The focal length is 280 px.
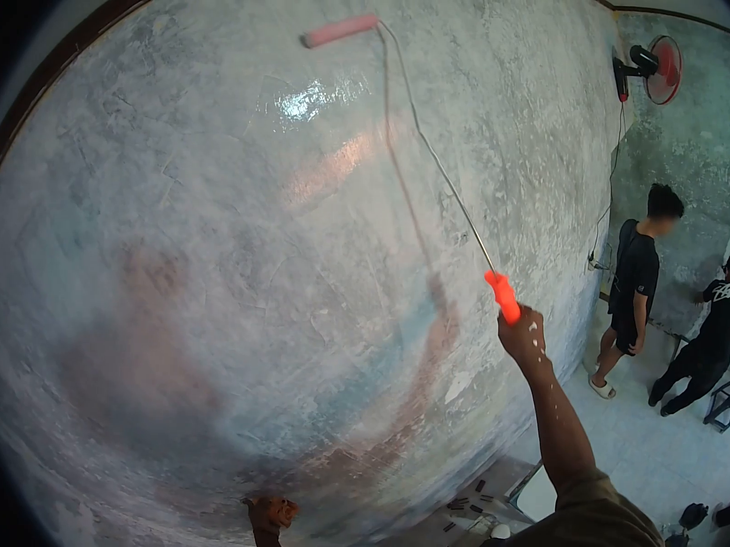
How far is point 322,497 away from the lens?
65.5 cm

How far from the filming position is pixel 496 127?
469 millimetres

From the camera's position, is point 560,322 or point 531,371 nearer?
point 531,371

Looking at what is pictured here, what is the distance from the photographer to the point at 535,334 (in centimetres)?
38.6

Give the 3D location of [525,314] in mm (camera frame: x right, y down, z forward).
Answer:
(260, 68, 401)

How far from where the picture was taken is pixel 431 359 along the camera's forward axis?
0.630m

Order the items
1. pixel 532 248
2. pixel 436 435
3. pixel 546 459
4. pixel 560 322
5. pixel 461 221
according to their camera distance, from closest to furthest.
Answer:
pixel 546 459 < pixel 461 221 < pixel 532 248 < pixel 436 435 < pixel 560 322

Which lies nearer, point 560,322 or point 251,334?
point 251,334

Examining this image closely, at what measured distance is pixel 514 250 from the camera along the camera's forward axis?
2.096 ft

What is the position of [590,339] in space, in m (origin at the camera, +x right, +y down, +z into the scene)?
(1.731, 0.522, 1.608)

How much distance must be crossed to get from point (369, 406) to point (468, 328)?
30.7cm

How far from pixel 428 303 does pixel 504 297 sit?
0.174 meters

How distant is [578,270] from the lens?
3.147 feet

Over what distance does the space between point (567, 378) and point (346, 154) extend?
225.6 centimetres

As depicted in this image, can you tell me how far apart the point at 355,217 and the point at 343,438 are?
51.2 cm

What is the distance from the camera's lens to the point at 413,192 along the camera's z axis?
1.428ft

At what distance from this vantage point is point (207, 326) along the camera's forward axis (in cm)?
35.2

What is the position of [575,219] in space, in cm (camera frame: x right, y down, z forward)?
(74.8, -19.7, 78.5)

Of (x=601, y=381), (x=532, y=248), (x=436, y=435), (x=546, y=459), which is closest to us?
(x=546, y=459)

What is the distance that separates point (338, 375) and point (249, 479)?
37.1cm

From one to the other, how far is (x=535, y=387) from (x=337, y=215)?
0.401 m

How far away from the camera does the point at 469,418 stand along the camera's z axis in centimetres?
90.2

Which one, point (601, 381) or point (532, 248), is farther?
point (601, 381)
